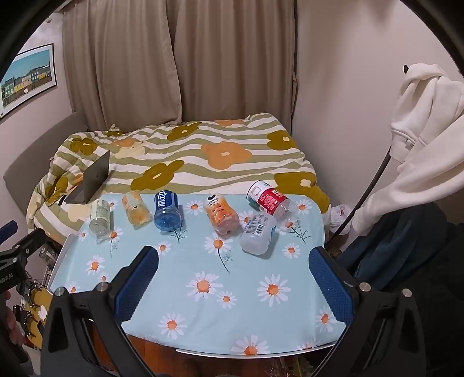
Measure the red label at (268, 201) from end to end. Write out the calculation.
Actual size ≈ 5.2 cm
Edges: (263, 208), (278, 191)
Size in the image = √((278 - 263)² + (208 - 191)²) = 23 px
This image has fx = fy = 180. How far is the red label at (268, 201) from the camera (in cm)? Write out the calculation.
Depth = focal length · actual size / size in the image = 180 · 5.2 / 23 = 40.7 cm
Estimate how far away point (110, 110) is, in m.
1.32
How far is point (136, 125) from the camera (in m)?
1.45
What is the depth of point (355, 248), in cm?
28.1
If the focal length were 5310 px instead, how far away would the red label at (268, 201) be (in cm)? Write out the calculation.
Depth = focal length · actual size / size in the image = 5310 · 5.2 / 23 = 1200.5 cm
